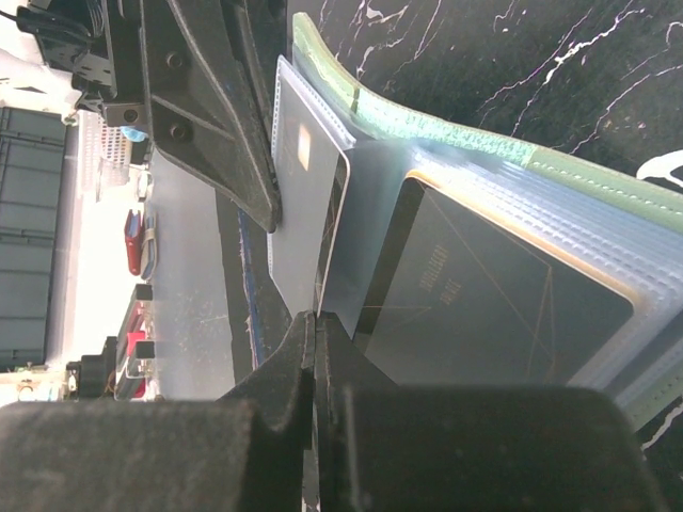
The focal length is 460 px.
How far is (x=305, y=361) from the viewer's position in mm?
97

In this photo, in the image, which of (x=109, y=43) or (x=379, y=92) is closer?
(x=109, y=43)

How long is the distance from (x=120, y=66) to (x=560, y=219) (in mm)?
180

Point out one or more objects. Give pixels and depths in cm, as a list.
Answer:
- grey card (306,213): 13.6 cm

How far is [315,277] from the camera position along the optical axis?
13.5 centimetres

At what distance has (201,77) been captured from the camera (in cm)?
18.2

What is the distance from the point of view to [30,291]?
209.2 centimetres

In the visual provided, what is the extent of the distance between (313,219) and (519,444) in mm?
104

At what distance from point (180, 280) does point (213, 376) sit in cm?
20.3

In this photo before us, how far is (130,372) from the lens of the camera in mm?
809

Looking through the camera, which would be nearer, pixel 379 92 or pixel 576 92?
pixel 576 92

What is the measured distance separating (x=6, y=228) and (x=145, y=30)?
2541 millimetres

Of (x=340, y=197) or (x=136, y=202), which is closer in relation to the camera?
(x=340, y=197)

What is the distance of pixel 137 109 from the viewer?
0.655 feet

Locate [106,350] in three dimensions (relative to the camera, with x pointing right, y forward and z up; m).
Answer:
(-0.524, 1.003, -0.210)

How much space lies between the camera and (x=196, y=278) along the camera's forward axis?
0.554 m

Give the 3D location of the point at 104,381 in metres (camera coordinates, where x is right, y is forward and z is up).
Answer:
(-0.510, 0.966, -0.269)

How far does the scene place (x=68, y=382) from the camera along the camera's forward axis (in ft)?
3.157
